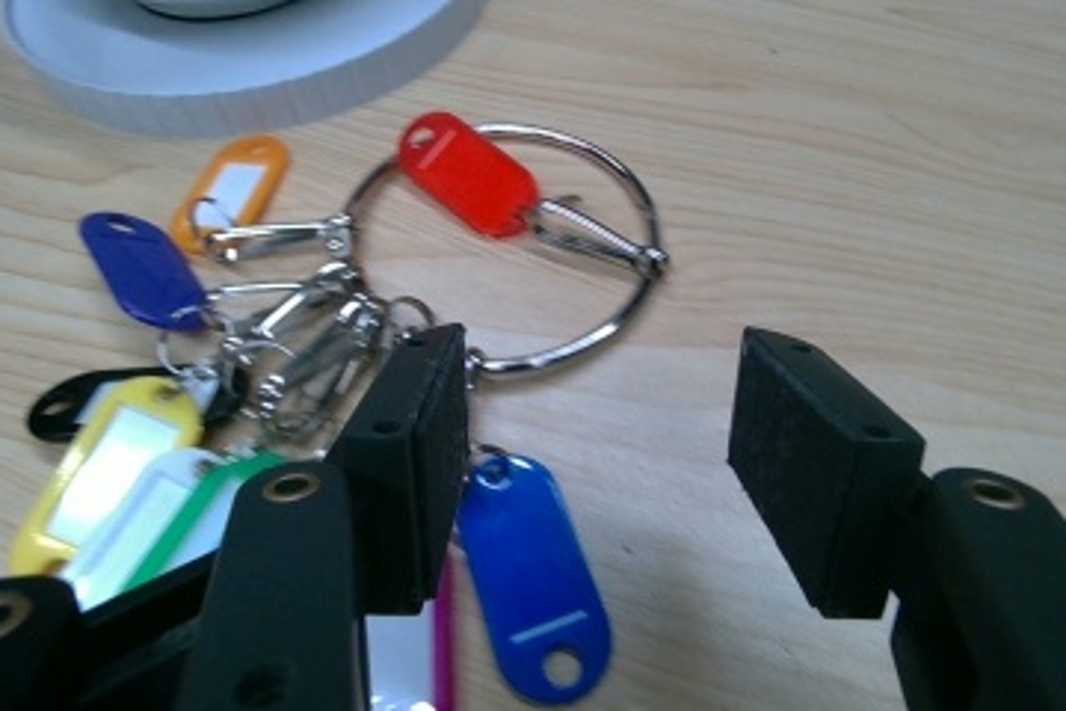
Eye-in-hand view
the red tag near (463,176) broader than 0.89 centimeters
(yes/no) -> yes
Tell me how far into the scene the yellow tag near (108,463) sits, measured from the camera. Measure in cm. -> 13.0
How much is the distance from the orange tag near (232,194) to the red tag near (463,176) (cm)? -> 6.6
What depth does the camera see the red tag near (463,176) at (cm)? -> 17.7
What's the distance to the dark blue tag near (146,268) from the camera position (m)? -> 0.157
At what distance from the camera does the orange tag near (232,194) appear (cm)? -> 18.1
